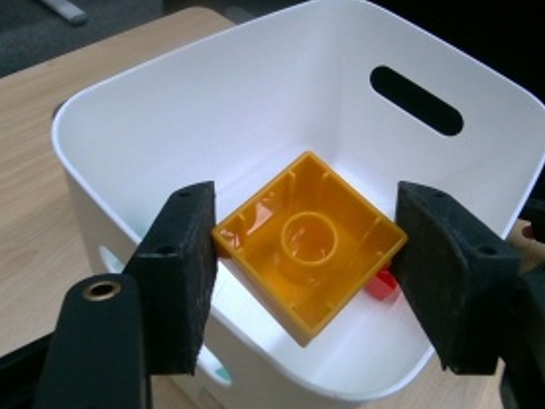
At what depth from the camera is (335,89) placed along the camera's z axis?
0.365 metres

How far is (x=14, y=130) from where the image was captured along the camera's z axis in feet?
1.165

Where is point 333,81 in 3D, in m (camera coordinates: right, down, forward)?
(0.052, -0.104, 0.361)

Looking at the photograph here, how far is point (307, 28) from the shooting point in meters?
0.312

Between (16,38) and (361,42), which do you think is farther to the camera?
(16,38)

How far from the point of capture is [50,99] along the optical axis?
387 millimetres

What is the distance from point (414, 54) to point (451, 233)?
273 millimetres

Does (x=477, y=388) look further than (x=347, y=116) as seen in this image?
No

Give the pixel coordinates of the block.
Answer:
(309, 242)

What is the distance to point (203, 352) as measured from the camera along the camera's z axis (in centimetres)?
19.1

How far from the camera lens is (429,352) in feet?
0.483

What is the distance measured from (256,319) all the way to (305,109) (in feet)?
0.609

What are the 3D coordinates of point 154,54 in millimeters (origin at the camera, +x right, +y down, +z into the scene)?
(-130, -166, 462)

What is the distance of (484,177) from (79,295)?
30.8 centimetres

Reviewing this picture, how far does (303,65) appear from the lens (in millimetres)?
337

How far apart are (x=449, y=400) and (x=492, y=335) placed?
0.261 metres

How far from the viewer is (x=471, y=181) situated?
32.4 cm

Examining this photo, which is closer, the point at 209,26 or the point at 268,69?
the point at 268,69
